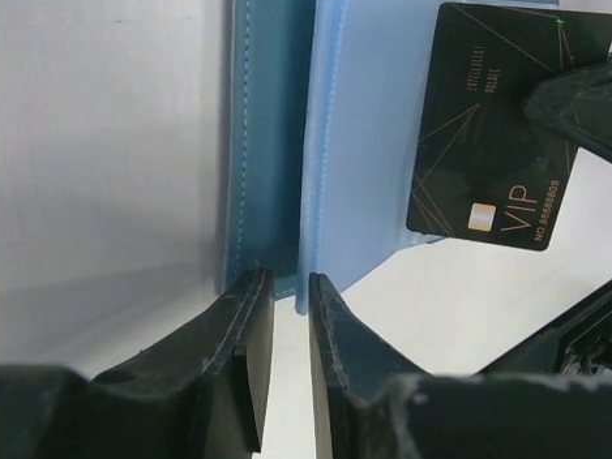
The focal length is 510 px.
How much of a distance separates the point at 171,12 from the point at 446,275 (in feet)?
0.59

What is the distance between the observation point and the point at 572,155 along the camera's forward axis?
17.3 cm

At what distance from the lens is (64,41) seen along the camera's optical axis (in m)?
0.11

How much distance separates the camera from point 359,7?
13.1cm

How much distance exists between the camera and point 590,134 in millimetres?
162

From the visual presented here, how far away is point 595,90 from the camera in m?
0.16

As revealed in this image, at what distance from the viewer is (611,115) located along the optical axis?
0.16 metres

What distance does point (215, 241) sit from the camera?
0.504ft

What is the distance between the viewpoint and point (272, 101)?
0.447 ft

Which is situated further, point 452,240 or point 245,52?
point 452,240

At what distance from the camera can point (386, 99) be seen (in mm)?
153

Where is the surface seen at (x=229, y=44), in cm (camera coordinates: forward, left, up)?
(13.0, 2.0, 4.7)

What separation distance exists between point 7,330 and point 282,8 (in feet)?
0.35

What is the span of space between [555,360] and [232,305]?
379 millimetres

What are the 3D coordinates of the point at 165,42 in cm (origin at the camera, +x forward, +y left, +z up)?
(12.0, 3.3, 4.4)

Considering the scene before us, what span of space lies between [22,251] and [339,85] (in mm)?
89

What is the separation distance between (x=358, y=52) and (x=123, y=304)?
9.5 centimetres

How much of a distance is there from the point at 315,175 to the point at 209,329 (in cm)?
6.0

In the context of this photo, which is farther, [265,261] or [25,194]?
[265,261]

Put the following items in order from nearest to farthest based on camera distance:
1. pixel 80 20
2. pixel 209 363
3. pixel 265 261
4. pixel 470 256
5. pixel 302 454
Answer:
1. pixel 209 363
2. pixel 80 20
3. pixel 265 261
4. pixel 302 454
5. pixel 470 256

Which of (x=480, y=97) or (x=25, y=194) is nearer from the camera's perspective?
(x=25, y=194)

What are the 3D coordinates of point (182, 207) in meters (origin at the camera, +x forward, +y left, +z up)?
(0.141, 0.034, 0.006)

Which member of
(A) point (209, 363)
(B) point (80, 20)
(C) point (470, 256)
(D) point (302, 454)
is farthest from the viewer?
(C) point (470, 256)
